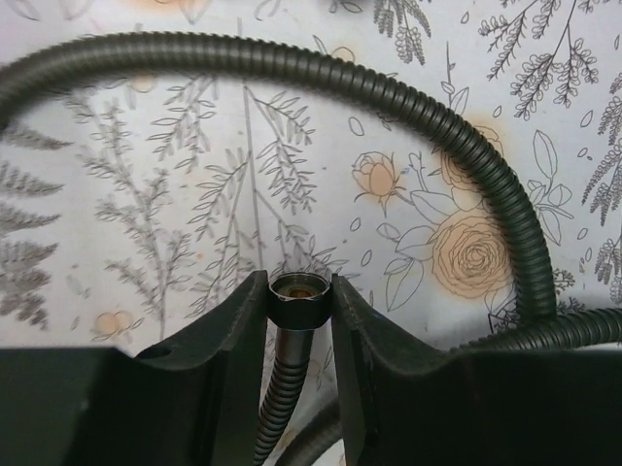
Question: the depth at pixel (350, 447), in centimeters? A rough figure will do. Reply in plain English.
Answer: Pixel (350, 447) has a depth from the camera of 9 centimeters.

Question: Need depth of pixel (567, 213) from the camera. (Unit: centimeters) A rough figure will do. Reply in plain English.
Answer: Looking through the camera, pixel (567, 213) is about 16 centimeters away.

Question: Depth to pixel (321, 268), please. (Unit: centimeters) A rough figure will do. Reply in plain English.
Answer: Pixel (321, 268) appears at a camera distance of 16 centimeters.

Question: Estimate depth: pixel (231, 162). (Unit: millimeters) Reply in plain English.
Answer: The distance from the camera to pixel (231, 162) is 153 millimeters.

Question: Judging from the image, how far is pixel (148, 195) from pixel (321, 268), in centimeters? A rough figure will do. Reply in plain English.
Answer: Measured in 3D, the distance from pixel (148, 195) to pixel (321, 268) is 8 centimeters.

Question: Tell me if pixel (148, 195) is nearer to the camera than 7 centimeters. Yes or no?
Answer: No

